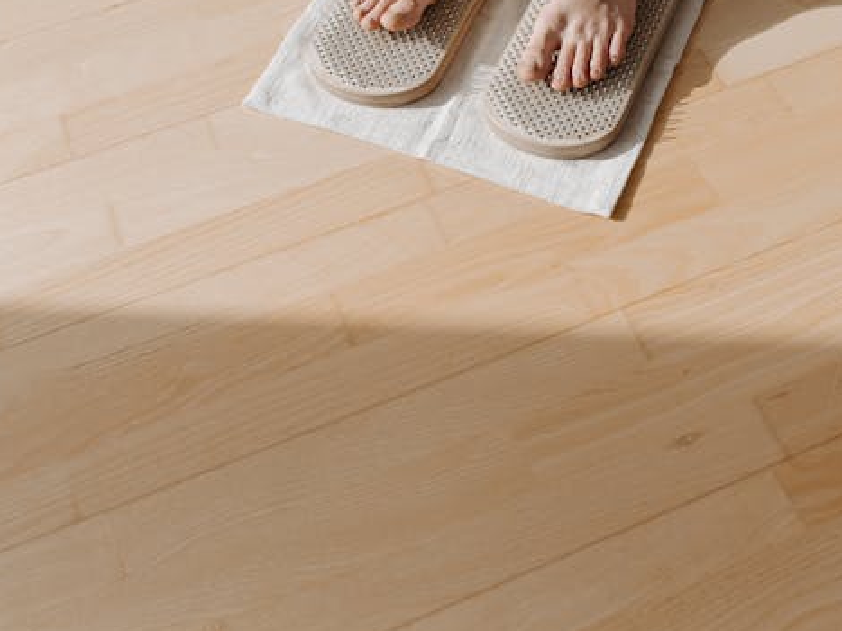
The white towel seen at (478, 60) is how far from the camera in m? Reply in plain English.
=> The z-distance from the camera to the white towel seen at (478, 60) is 1.94 m.
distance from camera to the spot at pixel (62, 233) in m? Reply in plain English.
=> The distance from the camera to the spot at pixel (62, 233) comes out to 1.84 m.
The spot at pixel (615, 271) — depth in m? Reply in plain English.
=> The z-distance from the camera to the spot at pixel (615, 271) is 1.78 m.
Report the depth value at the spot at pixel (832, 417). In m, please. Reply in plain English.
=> The camera is separated from the spot at pixel (832, 417) by 1.68 m.
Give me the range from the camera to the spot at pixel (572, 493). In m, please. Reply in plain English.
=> The distance from the camera to the spot at pixel (572, 493) comes out to 1.65 m.
